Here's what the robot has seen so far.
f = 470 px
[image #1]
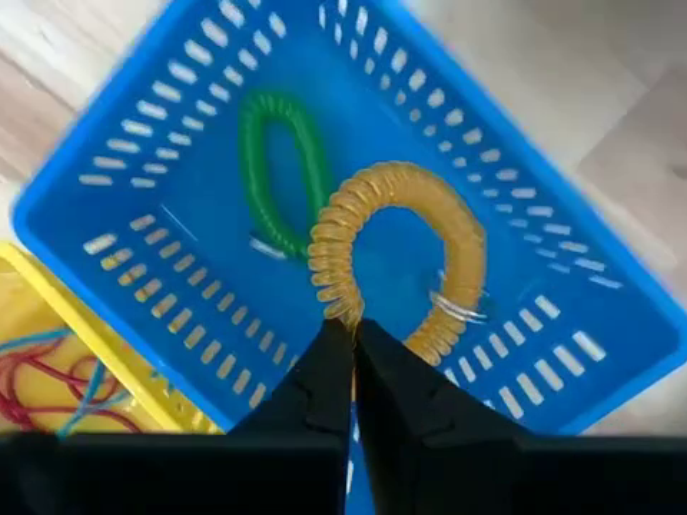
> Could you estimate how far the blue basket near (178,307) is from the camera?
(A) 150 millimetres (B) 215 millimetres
(A)
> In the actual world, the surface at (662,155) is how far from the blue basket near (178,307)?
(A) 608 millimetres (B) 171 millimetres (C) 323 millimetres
(B)
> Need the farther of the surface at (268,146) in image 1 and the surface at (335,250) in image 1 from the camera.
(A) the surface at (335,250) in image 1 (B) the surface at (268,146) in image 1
(B)
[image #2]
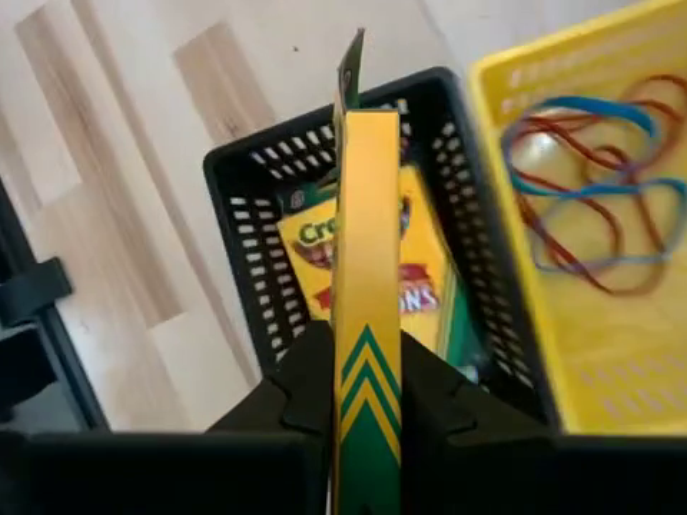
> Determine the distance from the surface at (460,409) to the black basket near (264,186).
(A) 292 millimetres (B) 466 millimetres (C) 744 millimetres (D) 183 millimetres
(D)
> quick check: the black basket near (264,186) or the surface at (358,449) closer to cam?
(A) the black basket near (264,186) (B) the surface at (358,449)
(B)
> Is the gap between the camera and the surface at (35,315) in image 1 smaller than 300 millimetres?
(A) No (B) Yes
(B)
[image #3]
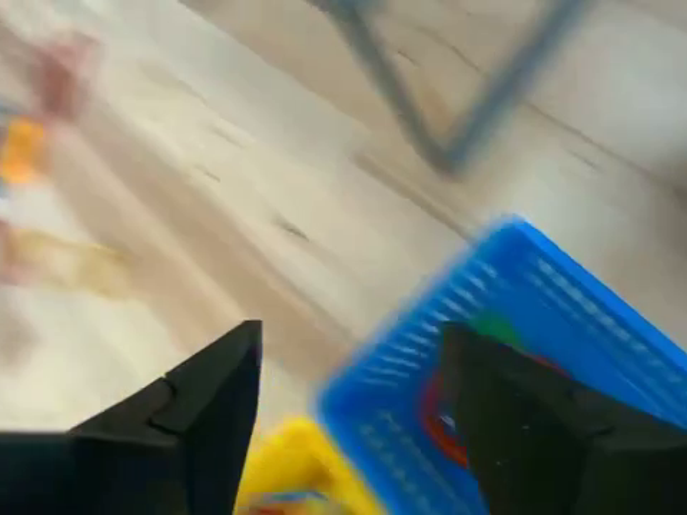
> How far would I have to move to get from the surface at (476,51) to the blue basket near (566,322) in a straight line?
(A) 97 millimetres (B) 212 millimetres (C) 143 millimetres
(C)
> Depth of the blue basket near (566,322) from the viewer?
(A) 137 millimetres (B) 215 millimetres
(B)
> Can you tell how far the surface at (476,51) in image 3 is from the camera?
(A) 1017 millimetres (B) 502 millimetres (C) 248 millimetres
(C)
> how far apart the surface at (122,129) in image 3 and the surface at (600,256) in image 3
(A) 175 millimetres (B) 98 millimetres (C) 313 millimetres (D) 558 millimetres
(C)
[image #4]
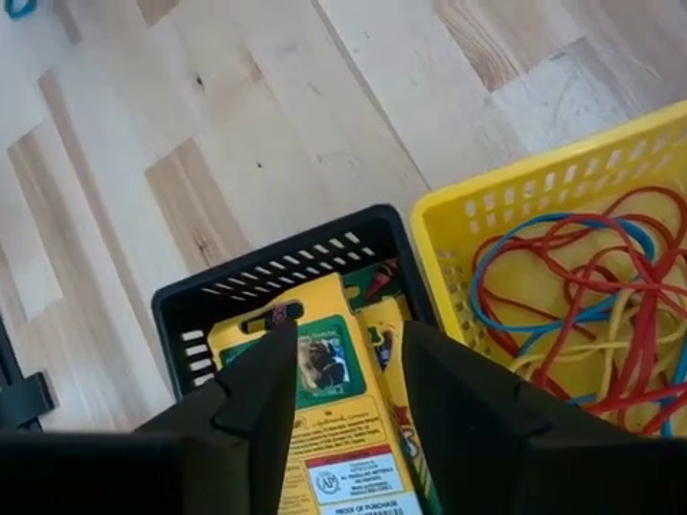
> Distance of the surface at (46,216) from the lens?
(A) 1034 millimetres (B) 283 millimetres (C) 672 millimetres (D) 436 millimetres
(B)
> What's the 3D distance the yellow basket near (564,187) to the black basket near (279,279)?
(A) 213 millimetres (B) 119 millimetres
(B)
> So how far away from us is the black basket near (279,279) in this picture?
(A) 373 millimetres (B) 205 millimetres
(B)
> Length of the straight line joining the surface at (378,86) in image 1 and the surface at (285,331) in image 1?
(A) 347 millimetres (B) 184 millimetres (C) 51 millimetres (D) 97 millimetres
(D)
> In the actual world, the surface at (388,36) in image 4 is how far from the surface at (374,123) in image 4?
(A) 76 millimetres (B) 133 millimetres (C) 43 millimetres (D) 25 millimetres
(C)
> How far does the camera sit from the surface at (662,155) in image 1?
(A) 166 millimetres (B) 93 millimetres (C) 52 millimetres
(A)
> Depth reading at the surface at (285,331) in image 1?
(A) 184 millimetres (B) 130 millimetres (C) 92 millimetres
(A)
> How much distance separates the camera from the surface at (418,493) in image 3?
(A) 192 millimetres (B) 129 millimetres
(A)
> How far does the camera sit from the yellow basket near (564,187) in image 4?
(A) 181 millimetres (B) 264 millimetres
(A)
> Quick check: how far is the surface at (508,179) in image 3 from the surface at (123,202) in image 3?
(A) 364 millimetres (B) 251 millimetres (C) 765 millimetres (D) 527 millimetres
(B)
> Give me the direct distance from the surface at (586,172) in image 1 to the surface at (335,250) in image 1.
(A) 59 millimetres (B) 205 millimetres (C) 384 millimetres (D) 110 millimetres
(D)
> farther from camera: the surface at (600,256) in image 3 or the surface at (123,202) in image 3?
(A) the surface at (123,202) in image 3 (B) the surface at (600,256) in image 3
(A)
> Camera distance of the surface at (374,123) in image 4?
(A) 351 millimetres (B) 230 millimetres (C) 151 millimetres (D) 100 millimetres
(B)
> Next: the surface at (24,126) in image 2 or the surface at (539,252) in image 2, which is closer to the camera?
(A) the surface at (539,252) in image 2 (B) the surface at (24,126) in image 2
(A)
